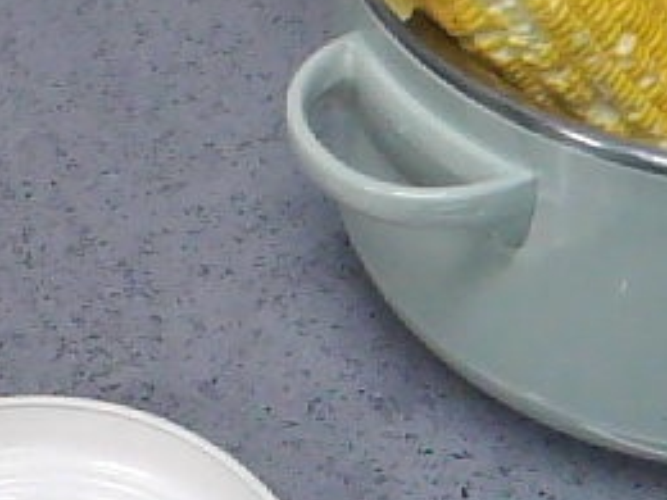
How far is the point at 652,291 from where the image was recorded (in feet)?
1.036

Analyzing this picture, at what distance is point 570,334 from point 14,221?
0.756ft

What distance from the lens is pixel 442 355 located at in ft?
1.263

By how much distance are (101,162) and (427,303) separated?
175 millimetres

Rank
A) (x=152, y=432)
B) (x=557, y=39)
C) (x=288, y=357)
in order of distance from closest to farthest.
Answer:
1. (x=557, y=39)
2. (x=152, y=432)
3. (x=288, y=357)

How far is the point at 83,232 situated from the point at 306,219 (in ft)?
0.273

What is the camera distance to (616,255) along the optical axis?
31.2 centimetres

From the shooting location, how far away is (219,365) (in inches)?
16.76

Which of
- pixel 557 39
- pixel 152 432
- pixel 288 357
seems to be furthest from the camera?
pixel 288 357

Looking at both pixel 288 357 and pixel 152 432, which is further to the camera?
pixel 288 357

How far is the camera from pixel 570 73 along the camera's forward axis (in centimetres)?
33.7

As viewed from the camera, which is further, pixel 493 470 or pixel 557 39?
pixel 493 470

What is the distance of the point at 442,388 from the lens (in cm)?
41.6

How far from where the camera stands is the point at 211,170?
48.9 centimetres

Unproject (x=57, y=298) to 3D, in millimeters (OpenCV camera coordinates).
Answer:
(-98, 17, 449)

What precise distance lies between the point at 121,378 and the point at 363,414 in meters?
0.082

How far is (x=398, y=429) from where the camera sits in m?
0.406

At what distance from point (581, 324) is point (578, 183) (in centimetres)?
4.8

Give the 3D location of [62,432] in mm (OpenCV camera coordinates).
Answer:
(-82, 55, 384)

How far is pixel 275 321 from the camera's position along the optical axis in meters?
0.438

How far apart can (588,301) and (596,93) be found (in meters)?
0.058

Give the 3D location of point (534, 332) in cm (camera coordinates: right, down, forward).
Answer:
(5.5, 2.2, 34.5)
